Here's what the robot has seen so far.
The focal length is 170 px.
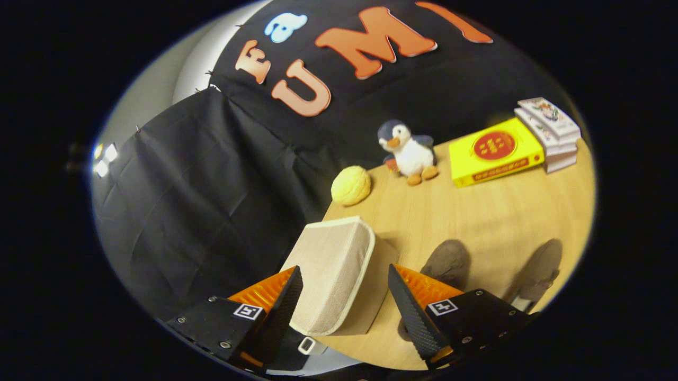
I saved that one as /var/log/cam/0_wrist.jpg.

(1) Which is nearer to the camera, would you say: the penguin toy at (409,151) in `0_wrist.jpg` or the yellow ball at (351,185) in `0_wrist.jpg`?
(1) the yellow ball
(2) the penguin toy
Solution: 2
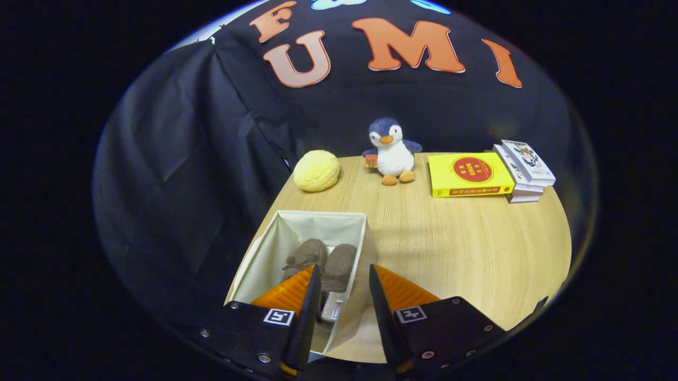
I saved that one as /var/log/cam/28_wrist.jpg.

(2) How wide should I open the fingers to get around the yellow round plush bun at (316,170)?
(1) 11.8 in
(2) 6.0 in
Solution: 2
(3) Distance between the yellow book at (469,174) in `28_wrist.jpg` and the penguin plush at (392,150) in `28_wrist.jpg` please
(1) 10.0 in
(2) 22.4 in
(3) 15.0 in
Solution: 1
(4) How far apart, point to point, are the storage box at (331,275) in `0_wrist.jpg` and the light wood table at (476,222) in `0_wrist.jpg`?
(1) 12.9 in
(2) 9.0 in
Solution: 1
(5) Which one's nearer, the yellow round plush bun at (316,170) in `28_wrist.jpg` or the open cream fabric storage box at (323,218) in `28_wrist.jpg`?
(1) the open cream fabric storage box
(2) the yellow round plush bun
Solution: 1
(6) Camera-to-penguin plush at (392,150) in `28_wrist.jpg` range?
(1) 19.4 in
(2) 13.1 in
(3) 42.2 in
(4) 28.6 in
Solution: 1
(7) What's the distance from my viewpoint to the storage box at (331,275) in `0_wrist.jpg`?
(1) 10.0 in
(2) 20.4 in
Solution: 1
